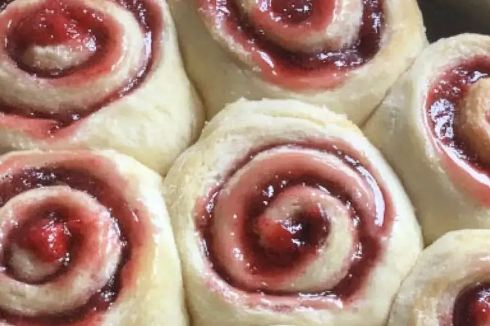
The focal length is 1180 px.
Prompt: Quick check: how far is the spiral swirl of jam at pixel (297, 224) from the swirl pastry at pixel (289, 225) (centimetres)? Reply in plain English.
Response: The direct distance between the spiral swirl of jam at pixel (297, 224) and the swirl pastry at pixel (289, 225) works out to 0.3 centimeters.

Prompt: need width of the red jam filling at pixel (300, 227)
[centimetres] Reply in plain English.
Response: The span of the red jam filling at pixel (300, 227) from edge to edge is 5.5 centimeters.

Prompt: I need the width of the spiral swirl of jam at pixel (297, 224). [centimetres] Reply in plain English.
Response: Measured across, the spiral swirl of jam at pixel (297, 224) comes to 5.5 centimeters.

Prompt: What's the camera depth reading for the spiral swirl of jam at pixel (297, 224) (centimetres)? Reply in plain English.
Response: The distance from the camera to the spiral swirl of jam at pixel (297, 224) comes out to 33.7 centimeters.

